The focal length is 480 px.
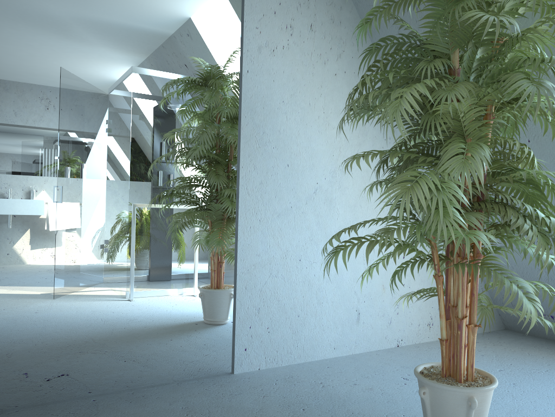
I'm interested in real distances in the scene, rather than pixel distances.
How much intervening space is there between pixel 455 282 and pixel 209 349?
49.4 inches

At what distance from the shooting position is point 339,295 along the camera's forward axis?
2779 mm

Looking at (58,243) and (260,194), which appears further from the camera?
(260,194)

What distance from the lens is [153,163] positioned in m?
2.23

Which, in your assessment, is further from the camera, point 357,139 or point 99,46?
point 357,139

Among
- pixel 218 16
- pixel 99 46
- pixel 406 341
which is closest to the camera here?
pixel 99 46

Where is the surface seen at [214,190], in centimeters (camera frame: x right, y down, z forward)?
(-31, -9, 239)

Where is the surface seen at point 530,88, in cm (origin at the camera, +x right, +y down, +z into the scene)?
(69, -33, 131)

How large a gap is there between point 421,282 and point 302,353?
0.98 meters

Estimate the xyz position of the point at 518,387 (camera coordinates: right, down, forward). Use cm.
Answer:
(118, 88, 235)

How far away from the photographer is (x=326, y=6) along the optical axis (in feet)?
8.90

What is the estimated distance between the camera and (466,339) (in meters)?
1.75

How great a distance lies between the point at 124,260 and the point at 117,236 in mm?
115

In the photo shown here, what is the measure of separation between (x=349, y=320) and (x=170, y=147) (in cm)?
143

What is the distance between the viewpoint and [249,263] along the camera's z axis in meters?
2.47

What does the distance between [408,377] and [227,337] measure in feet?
3.10

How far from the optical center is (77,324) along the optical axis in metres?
2.07

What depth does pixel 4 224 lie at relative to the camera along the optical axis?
1.92m

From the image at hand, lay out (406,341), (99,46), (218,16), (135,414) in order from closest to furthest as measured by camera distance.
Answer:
(135,414) < (99,46) < (218,16) < (406,341)

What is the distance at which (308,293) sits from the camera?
267 cm

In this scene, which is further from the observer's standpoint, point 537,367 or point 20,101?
point 537,367

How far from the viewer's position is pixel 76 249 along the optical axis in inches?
81.2

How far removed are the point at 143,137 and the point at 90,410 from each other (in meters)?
1.18
